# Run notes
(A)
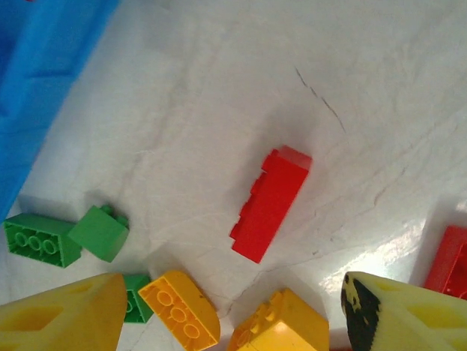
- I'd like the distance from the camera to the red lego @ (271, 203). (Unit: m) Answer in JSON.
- {"estimate_m": 0.161}
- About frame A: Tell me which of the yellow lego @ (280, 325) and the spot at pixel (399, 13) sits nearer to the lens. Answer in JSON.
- {"estimate": "spot at pixel (399, 13)"}
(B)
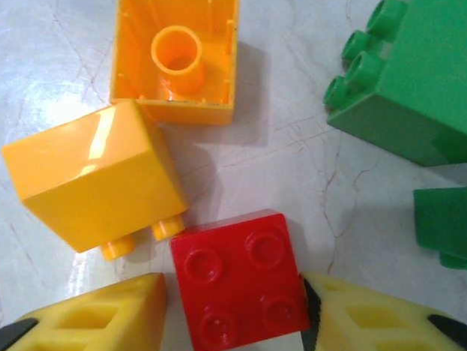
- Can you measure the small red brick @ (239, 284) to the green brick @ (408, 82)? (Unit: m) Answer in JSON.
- {"estimate_m": 0.065}
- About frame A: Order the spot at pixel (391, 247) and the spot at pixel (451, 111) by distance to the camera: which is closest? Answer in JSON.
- {"estimate": "spot at pixel (451, 111)"}
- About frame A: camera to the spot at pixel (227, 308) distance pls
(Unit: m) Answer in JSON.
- {"estimate_m": 0.229}
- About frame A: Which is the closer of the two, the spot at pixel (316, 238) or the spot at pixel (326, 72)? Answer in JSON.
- {"estimate": "spot at pixel (326, 72)"}
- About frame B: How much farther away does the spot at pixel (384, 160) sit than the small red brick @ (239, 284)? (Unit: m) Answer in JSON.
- {"estimate_m": 0.023}
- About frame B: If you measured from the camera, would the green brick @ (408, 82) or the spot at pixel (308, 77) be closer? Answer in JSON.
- {"estimate": "green brick @ (408, 82)"}
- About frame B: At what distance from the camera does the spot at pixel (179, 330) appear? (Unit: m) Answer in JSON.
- {"estimate_m": 0.093}
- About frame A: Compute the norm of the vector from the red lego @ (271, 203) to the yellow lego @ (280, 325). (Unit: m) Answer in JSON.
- {"estimate_m": 0.079}
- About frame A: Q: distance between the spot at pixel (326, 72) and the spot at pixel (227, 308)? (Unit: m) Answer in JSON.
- {"estimate_m": 0.183}
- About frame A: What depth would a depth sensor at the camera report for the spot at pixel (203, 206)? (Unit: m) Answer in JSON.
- {"estimate_m": 0.209}
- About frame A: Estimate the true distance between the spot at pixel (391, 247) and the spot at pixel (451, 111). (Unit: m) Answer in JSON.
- {"estimate_m": 0.083}
